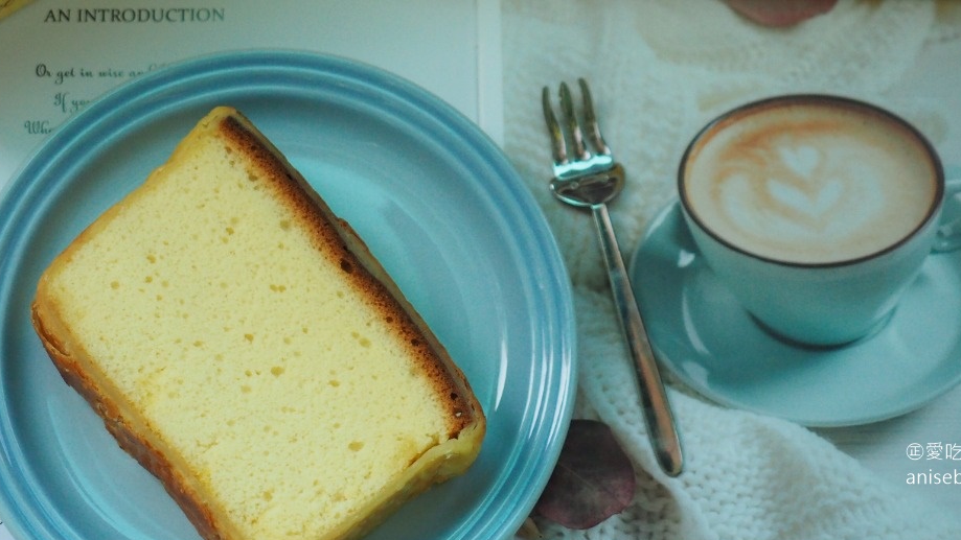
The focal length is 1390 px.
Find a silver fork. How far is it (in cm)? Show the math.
Pixel: (593, 194)
Edge pixels: (558, 86), (676, 472)
Size in the image = √((676 − 558)² + (472 − 86)²) = 404 px
Real size ≈ 13.1 cm
Distance from the camera = focal length × real size / size in the image = 1390 × 13.1 / 404 = 45.1 cm
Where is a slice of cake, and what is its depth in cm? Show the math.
Pixel: (254, 356)
Edge pixels: (126, 198), (386, 514)
Size in the image = √((386 − 126)² + (514 − 198)²) = 409 px
Real size ≈ 11.9 cm
Distance from the camera = focal length × real size / size in the image = 1390 × 11.9 / 409 = 40.4 cm
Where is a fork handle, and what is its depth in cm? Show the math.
Pixel: (640, 351)
Edge pixels: (597, 203), (676, 474)
Size in the image = √((676 − 597)² + (474 − 203)²) = 282 px
Real size ≈ 8.8 cm
Distance from the camera = focal length × real size / size in the image = 1390 × 8.8 / 282 = 43.4 cm
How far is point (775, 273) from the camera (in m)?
0.415
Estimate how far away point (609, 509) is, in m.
0.422
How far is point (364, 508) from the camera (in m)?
0.389
